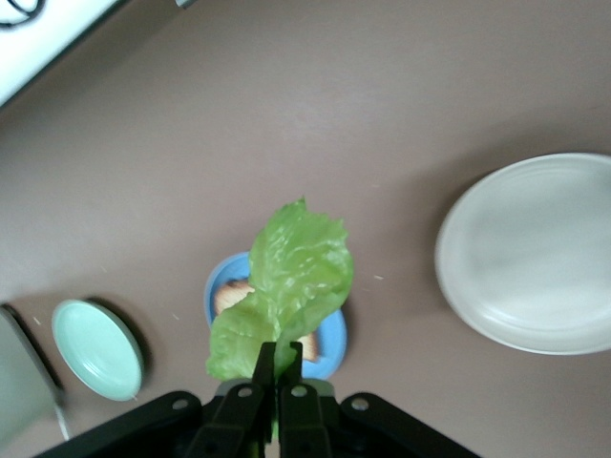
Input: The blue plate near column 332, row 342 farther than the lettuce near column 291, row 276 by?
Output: about 29.5 cm
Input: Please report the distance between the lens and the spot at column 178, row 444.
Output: about 10.5 cm
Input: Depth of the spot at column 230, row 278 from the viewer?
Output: about 47.9 cm
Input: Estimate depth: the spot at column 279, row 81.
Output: about 40.6 cm
